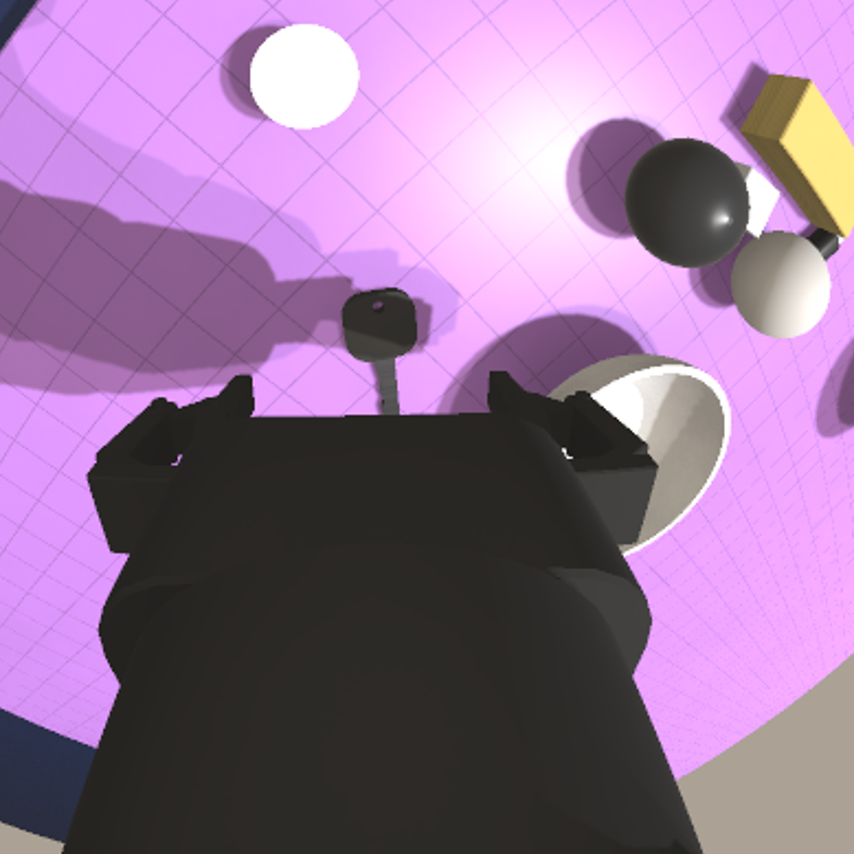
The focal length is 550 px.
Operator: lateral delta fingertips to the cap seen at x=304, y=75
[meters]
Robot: 0.017 m to the left
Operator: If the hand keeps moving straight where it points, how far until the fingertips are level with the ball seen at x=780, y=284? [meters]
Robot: 0.008 m
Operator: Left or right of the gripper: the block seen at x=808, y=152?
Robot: right
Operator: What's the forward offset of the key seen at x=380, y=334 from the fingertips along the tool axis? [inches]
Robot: 0.9 in
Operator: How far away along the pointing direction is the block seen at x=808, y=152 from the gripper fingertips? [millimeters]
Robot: 15 mm
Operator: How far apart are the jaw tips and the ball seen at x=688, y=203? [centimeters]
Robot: 10.9 cm
